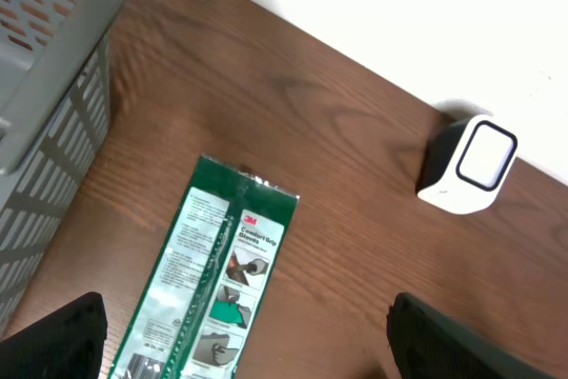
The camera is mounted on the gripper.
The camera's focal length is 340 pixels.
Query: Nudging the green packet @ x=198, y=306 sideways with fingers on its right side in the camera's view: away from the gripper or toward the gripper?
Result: Away from the gripper
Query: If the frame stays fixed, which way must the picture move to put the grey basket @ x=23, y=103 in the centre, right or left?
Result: Right
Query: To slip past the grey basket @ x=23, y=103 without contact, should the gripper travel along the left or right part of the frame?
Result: Right
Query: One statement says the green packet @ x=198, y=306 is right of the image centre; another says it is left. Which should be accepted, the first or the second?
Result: The second
